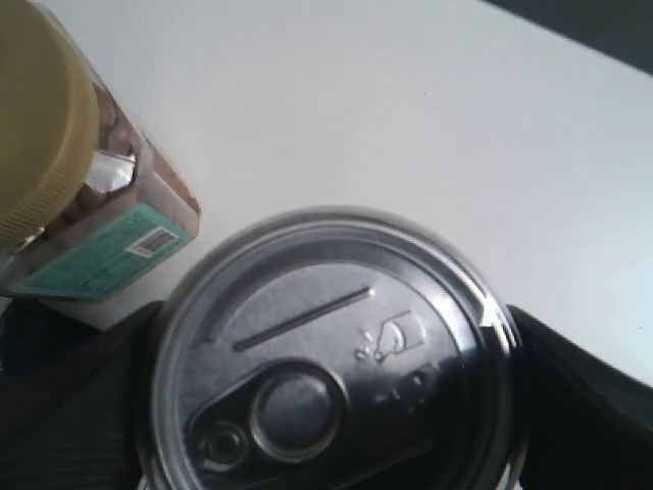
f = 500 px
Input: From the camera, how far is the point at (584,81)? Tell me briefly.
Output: The estimated depth of the point at (584,81) from the camera is 0.345m.
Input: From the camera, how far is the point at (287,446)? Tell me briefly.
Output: The estimated depth of the point at (287,446) from the camera is 0.093m.
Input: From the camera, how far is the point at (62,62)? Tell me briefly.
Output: The estimated depth of the point at (62,62) from the camera is 0.166m.
